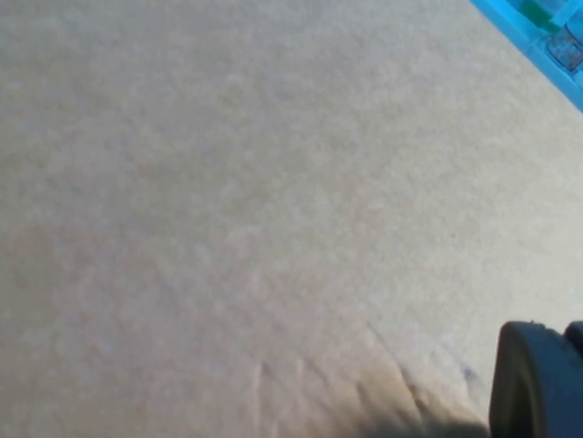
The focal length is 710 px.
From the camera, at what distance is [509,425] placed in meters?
0.108

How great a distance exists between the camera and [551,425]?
82mm

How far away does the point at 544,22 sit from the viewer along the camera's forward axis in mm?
1363

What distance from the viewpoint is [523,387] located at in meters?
0.099

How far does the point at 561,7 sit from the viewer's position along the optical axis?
1338 mm

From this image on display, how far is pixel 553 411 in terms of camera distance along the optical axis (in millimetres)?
85

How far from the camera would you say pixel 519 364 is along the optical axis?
0.339 feet
